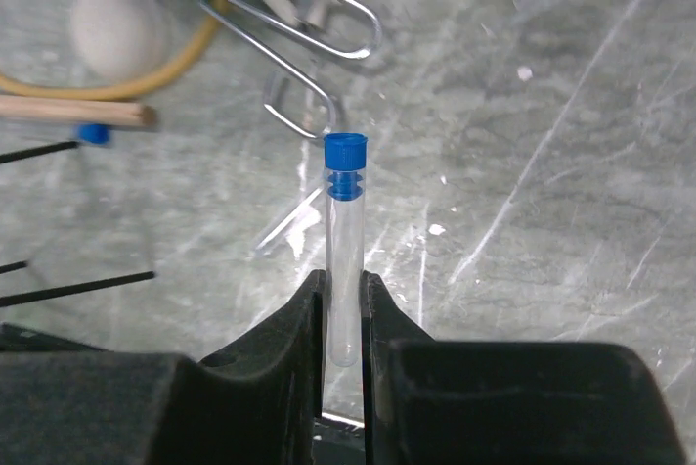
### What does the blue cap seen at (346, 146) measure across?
1.2 centimetres

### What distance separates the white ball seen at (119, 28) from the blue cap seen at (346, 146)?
22.6 centimetres

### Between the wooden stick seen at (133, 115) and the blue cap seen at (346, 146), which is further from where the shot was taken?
the wooden stick

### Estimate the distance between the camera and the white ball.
26.0 centimetres

